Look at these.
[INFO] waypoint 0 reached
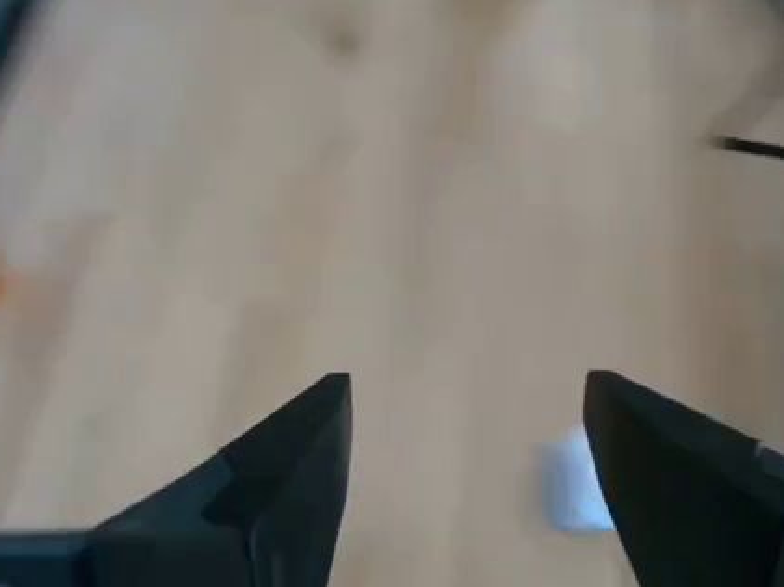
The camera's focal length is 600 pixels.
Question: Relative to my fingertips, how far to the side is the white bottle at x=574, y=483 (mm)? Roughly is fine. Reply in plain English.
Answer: I need to move sideways to line up with the white bottle at x=574, y=483, and the move is 63 millimetres to the right.

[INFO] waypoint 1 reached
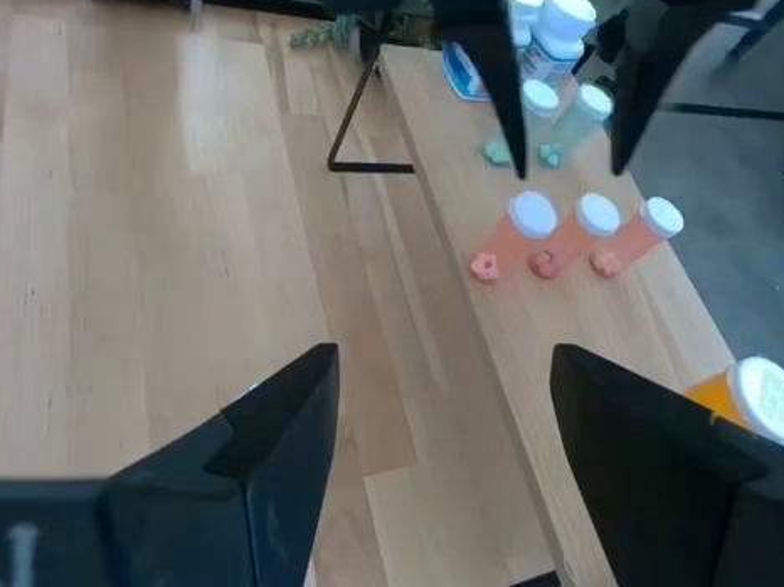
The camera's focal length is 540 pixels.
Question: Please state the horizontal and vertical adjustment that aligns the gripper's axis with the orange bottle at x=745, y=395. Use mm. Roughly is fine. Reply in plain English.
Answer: Pointing the fingers straight at the orange bottle at x=745, y=395 calls for a shift of 170 millimetres to the right and 95 millimetres down.

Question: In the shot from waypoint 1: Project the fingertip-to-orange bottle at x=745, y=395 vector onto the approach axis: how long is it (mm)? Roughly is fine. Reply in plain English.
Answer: For the fingertips to be even with the orange bottle at x=745, y=395, the arm must advance 136 millimetres.

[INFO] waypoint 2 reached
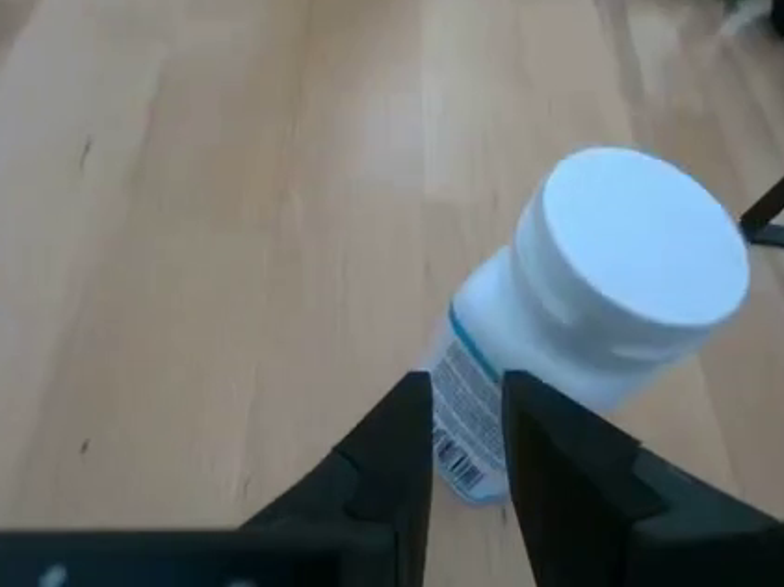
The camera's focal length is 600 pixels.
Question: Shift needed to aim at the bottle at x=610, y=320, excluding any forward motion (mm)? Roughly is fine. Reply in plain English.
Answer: To aim the arm at the bottle at x=610, y=320, jog it 19 millimetres to the right and 19 millimetres up.

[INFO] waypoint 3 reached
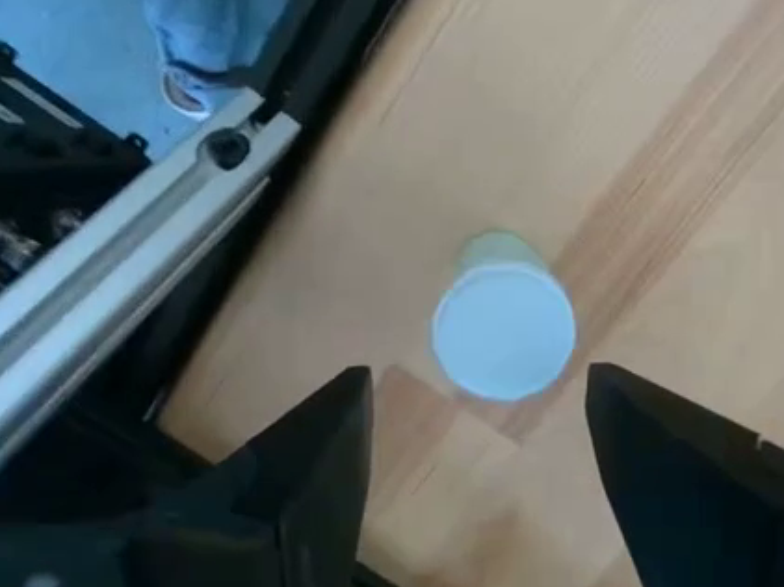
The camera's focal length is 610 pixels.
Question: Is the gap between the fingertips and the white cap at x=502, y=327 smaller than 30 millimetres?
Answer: Yes

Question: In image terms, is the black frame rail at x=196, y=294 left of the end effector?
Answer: Yes

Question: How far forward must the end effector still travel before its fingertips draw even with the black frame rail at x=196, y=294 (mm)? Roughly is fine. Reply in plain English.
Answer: The fingertips would draw even with the black frame rail at x=196, y=294 after a forward move of 76 millimetres.

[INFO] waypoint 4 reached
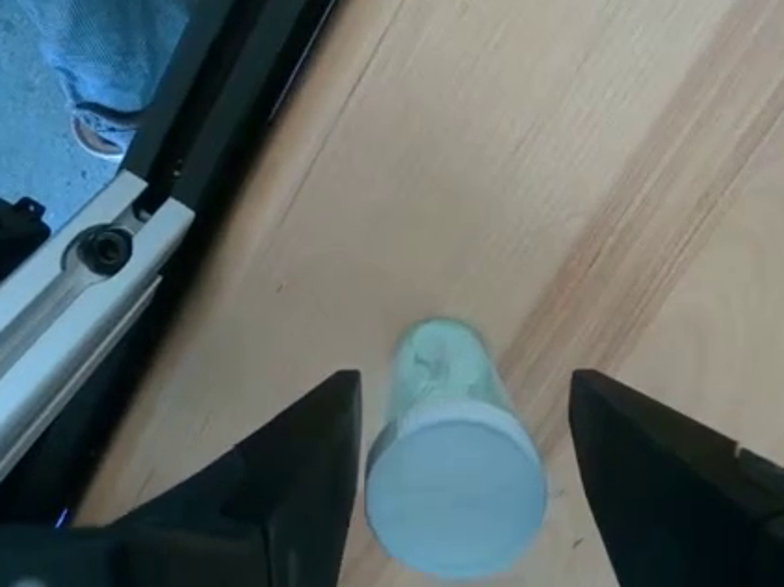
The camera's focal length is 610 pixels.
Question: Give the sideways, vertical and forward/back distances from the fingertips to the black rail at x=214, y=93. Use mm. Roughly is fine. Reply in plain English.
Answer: To land the fingertips on the black rail at x=214, y=93, translate the gripper 57 millimetres to the left, 50 millimetres up and 47 millimetres forward.

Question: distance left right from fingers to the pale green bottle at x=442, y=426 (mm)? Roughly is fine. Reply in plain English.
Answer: The lateral move that lines the hand up with the pale green bottle at x=442, y=426 is 7 millimetres to the left.

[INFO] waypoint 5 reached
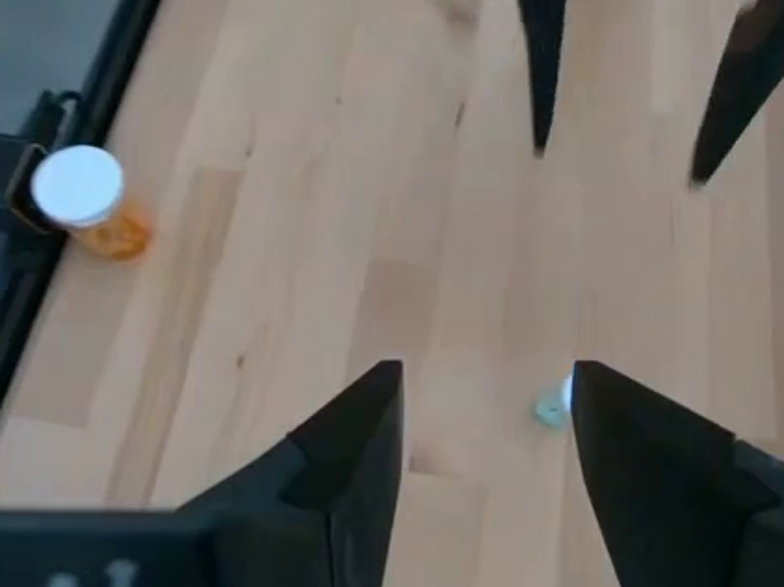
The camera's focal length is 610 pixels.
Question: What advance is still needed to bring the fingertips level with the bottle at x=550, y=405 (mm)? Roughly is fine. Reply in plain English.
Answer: The forward offset of the bottle at x=550, y=405 from the gripper's fingertips along the gripper's axis is 237 millimetres.

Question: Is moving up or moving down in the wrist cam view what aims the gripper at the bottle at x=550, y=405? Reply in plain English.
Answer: To line up on the bottle at x=550, y=405, the camera view shows the gripper should go down.

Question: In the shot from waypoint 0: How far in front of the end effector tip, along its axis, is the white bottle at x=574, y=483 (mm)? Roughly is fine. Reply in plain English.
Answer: Along the gripper's pointing direction, the white bottle at x=574, y=483 lies ahead of the fingertips by 141 millimetres.

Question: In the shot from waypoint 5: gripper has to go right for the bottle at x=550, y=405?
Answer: Yes

